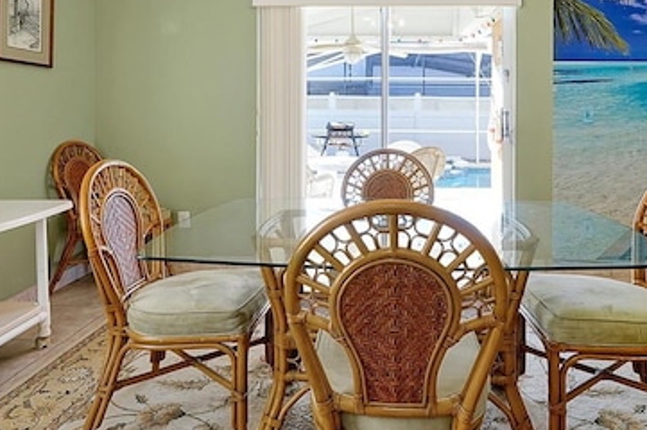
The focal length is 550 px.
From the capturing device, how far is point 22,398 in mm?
2285

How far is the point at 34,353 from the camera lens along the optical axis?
271 centimetres

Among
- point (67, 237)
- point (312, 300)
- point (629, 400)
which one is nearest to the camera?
point (312, 300)

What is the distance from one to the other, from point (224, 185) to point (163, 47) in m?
1.10

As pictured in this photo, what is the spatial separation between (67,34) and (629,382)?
3.74 m

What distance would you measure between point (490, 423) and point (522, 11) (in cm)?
294

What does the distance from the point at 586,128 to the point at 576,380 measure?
7.22ft

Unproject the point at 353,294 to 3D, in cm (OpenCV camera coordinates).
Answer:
(7, 17, 119)

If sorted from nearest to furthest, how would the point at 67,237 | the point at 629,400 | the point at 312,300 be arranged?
1. the point at 312,300
2. the point at 629,400
3. the point at 67,237

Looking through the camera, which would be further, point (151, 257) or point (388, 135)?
point (388, 135)

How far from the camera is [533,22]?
3725mm

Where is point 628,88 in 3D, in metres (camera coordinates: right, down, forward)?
(2.27, -0.94, 3.80)

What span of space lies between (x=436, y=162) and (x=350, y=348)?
2.33 meters

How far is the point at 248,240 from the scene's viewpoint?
1.92 metres

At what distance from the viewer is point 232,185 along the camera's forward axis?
4.12 m

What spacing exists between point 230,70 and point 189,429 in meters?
2.68

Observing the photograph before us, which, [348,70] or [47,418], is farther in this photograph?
[348,70]

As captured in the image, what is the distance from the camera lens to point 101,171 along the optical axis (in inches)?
76.3

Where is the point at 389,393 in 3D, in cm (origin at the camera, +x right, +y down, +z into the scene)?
(15, 39, 126)

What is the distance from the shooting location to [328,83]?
4.16 meters

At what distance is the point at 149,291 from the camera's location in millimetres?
1930

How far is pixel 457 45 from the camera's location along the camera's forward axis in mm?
4224

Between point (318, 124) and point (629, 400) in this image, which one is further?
point (318, 124)
